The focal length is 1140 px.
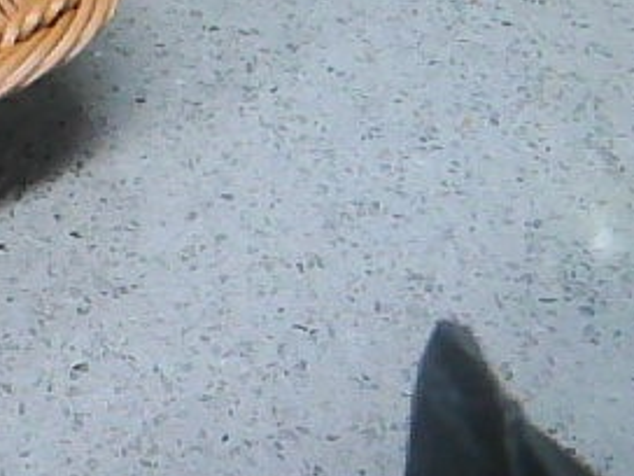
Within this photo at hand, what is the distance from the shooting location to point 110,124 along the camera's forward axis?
312mm

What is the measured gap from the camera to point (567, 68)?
1.099 feet

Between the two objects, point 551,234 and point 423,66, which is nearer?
point 551,234

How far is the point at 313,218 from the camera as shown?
0.303 meters

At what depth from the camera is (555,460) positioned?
99 mm

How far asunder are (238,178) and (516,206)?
73 millimetres

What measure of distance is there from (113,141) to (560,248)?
12.1 centimetres

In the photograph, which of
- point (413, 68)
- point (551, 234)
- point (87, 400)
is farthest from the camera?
point (413, 68)

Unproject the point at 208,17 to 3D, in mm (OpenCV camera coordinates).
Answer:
(-32, -65, 335)

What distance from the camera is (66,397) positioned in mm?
271

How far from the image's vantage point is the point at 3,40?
0.798ft

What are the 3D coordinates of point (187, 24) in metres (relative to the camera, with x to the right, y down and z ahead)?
(-0.038, -0.063, 0.333)

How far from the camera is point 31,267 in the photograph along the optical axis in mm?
287

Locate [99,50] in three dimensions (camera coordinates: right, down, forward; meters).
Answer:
(-0.063, -0.054, 0.325)

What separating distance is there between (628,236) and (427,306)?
0.187 ft

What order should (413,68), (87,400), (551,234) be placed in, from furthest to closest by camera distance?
(413,68), (551,234), (87,400)

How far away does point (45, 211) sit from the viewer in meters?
0.296

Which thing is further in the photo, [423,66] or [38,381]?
[423,66]

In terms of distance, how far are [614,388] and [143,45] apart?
0.513 feet

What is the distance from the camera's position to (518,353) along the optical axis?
0.288 metres

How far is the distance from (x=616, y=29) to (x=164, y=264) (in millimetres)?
151

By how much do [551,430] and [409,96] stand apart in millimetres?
101

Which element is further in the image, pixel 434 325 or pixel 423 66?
pixel 423 66
